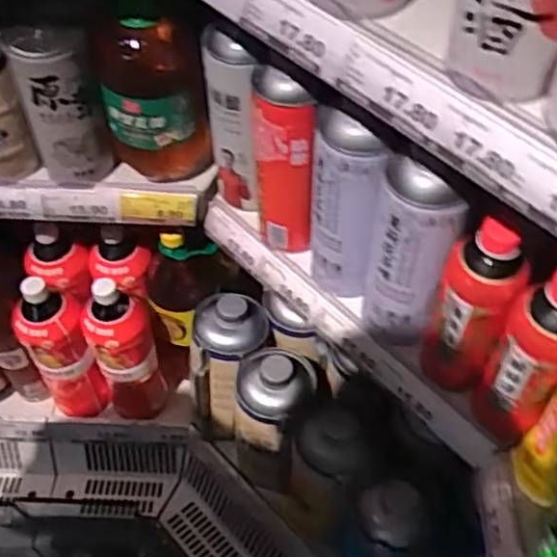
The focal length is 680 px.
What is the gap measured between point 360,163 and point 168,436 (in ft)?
2.127

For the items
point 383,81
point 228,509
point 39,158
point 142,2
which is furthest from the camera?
point 228,509

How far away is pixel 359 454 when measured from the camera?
816 millimetres

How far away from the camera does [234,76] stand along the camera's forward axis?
0.659m

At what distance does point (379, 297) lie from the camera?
2.192ft

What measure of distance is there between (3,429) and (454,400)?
0.745 meters

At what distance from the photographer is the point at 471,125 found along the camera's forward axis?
45.4 cm

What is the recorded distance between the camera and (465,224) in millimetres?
564

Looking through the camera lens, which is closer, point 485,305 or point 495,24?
point 495,24

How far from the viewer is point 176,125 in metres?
0.757

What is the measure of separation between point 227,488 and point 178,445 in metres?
0.110

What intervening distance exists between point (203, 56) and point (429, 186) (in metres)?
0.265

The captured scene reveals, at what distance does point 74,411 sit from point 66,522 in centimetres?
17.3

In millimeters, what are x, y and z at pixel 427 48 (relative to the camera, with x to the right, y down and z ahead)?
(101, -156, 468)

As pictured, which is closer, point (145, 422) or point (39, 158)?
point (39, 158)

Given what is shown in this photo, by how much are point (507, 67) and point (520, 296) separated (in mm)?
185

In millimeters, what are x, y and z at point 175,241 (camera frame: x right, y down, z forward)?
(-137, -49, 910)

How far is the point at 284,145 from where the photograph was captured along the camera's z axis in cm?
66.0

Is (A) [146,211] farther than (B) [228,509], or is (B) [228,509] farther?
(B) [228,509]

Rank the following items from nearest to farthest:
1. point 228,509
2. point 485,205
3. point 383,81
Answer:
1. point 383,81
2. point 485,205
3. point 228,509

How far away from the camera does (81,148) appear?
2.584 feet

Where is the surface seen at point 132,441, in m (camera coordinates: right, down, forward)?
(-0.234, 0.262, 1.082)

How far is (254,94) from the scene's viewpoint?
63.1 centimetres
